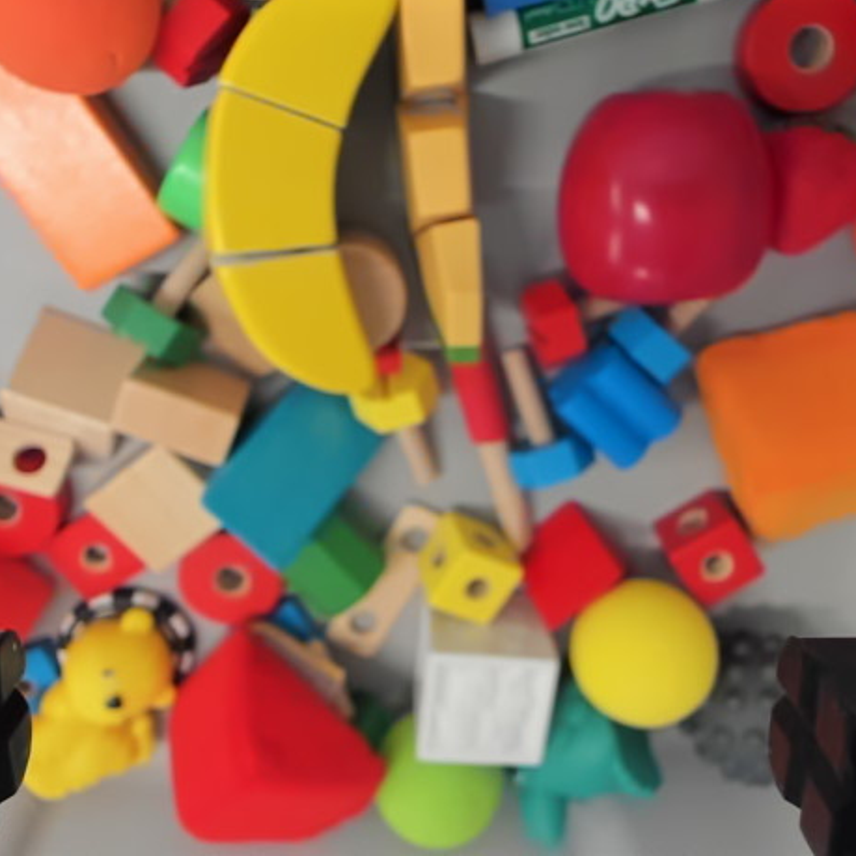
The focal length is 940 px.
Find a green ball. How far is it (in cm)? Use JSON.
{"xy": [439, 808], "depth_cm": 42.1}
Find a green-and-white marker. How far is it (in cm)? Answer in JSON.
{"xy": [547, 25], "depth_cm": 33.9}
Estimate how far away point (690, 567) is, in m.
0.408
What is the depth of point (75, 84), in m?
0.306
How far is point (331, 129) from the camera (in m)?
0.307
